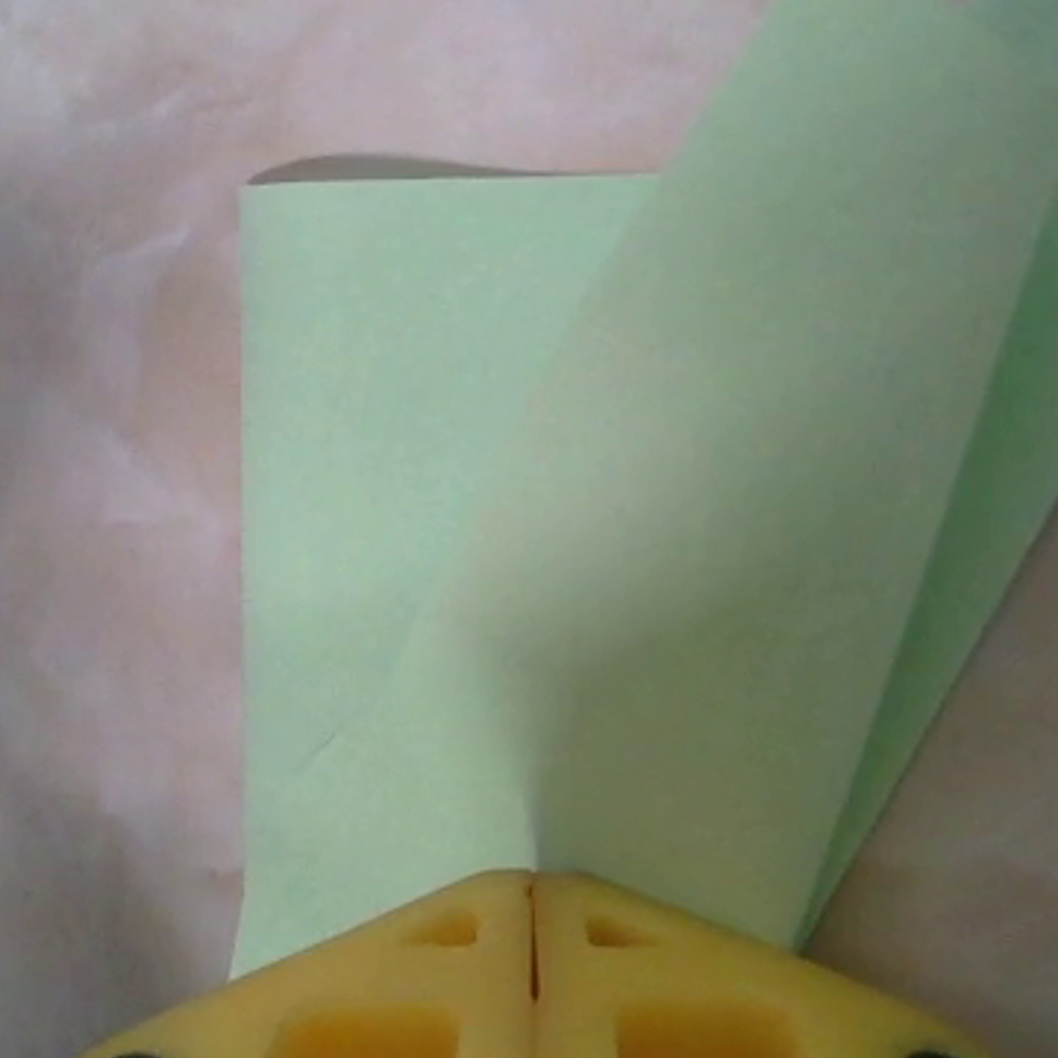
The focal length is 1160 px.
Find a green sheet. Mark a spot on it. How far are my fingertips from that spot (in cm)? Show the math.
Where the fingertips would meet: at (531, 934), depth ≈ 9.3 cm
Green sheet: at (650, 483), depth ≈ 7.9 cm
Ahead = object depth − fingertip depth = 7.9 − 9.3 = -1.4 cm
Right of the fingertips ≈ 0.8 cm
Down from the fingertips ≈ -3.6 cm
Total distance = √(ahead² + right² + down²) = √((-1.4)² + 0.8² + (-3.6)²) = 3.9 cm
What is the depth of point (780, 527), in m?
0.074
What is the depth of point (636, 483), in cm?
8.0
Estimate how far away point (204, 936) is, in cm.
12.7
